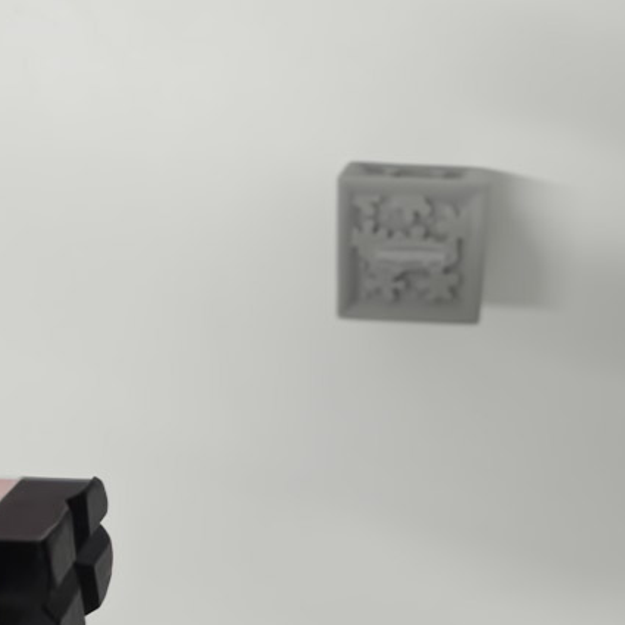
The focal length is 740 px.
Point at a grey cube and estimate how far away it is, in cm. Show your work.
Location: (411, 231)
Opposite edges: (339, 239), (484, 246)
Size in pixels = √((484 − 339)² + (246 − 239)²) = 145 px
Real size ≈ 5.3 cm
Depth = focal length × real size / size in pixels = 740 × 5.3 / 145 = 27.0 cm
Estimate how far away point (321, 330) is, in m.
0.33
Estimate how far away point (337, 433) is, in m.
0.35
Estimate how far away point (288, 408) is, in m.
0.34
